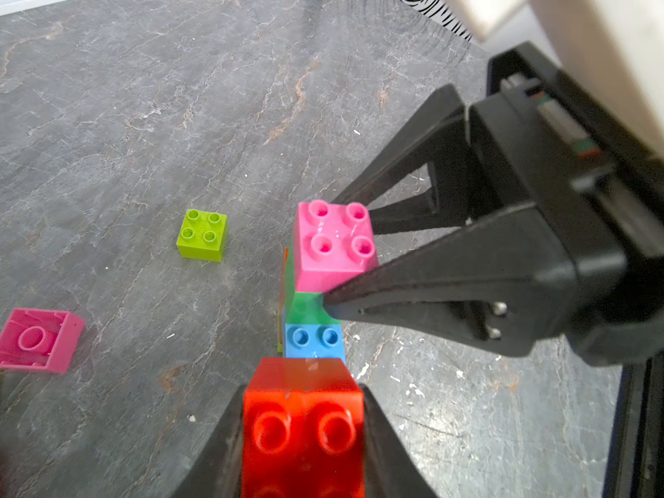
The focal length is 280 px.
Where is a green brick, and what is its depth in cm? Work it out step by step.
Position in the image: (203, 230)
Edge pixels: (180, 232), (226, 238)
Span in the image = √((226 - 180)² + (238 - 232)²) = 46 px
Real span ≈ 3.4 cm
Distance from the camera = focal length · real span / span in the image = 280 · 3.4 / 46 = 20.7 cm
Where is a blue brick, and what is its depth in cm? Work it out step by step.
Position in the image: (308, 341)
Edge pixels: (283, 342), (343, 343)
Span in the image = √((343 - 283)² + (343 - 342)²) = 60 px
Real span ≈ 2.8 cm
Distance from the camera = focal length · real span / span in the image = 280 · 2.8 / 60 = 13.1 cm
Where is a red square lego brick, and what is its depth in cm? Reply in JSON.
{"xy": [303, 396], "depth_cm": 7.4}
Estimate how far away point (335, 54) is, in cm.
39.5
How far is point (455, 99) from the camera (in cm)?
11.0
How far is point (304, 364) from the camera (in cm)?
10.2
